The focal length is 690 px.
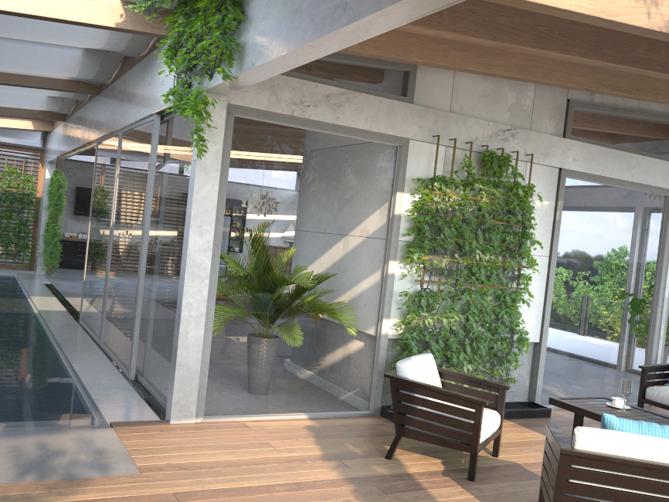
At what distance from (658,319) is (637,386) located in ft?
2.81

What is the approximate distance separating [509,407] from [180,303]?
3.70m

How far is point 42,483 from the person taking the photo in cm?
410

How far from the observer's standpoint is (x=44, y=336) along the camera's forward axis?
9173mm

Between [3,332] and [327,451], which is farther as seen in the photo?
[3,332]

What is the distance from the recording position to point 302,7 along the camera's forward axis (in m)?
3.91

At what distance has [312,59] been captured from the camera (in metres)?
4.13

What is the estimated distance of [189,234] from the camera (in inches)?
218

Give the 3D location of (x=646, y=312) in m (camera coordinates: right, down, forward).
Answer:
(3.78, 0.74, 8.31)

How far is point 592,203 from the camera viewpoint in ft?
25.4

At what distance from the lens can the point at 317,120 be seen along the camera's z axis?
19.7 feet

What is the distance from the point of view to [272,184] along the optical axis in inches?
232

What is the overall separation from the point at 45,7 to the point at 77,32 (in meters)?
1.00

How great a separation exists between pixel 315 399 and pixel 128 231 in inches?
118

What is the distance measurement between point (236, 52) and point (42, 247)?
13.0 meters

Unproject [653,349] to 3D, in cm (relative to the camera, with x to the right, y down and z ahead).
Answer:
(388, 120, 835)

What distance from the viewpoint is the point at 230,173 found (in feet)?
18.8

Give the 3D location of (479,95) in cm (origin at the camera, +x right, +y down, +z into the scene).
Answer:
(145, -156, 686)

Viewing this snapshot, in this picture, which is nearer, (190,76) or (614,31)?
(190,76)

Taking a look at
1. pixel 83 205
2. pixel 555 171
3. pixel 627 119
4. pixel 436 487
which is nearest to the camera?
pixel 436 487

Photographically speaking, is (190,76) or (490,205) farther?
(490,205)

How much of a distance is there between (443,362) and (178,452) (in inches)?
111

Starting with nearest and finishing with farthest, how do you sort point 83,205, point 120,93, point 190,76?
point 190,76, point 120,93, point 83,205
